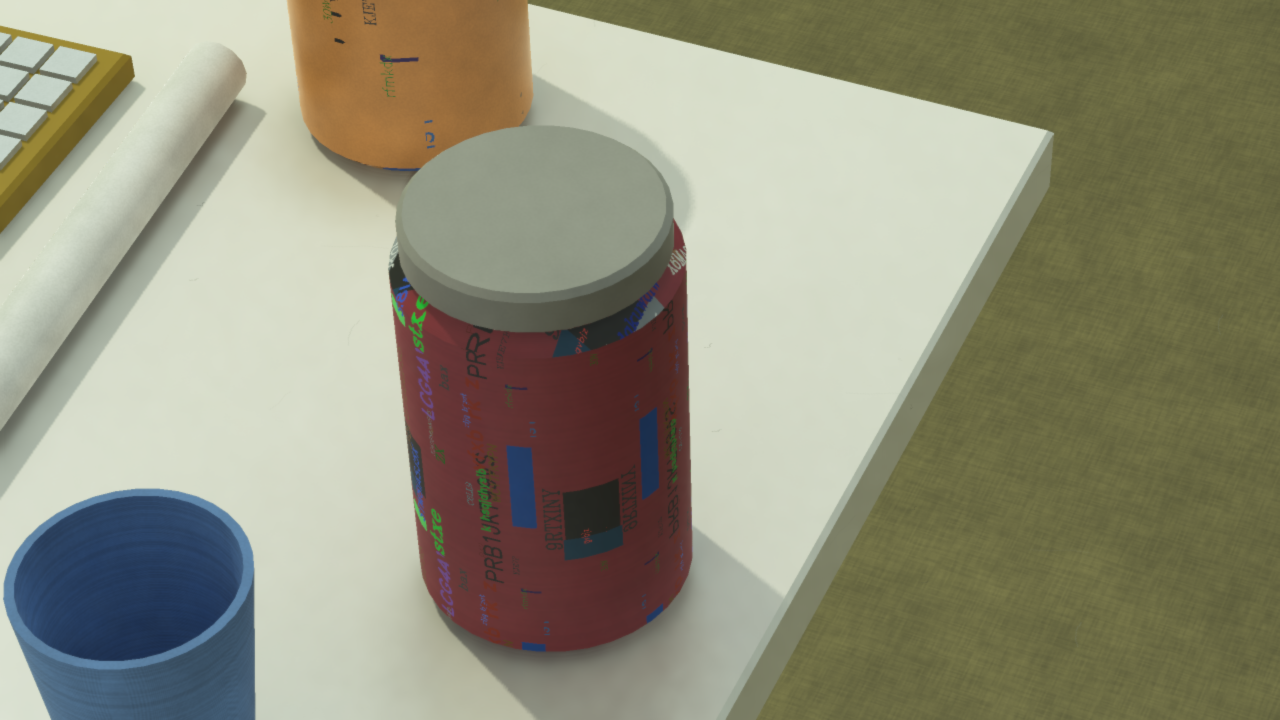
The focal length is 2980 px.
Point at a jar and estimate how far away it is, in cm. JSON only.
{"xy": [545, 385], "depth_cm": 85.6}
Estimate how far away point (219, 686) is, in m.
0.834
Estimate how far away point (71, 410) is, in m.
1.029
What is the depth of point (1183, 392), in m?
1.992
